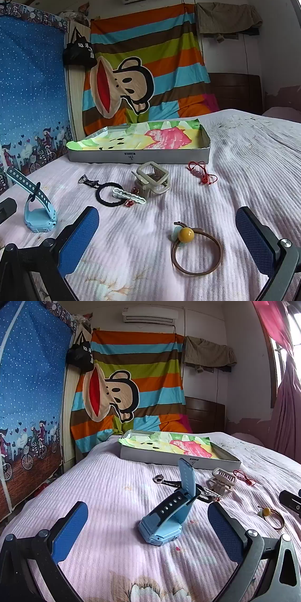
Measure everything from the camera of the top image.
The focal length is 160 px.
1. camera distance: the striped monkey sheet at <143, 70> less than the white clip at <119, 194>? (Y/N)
N
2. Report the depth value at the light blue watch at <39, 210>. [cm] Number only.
20.1
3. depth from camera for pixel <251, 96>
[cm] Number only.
147.7
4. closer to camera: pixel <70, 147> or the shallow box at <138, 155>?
shallow box at <138, 155>
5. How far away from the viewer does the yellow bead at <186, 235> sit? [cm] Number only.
15.3
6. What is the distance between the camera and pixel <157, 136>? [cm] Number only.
51.2
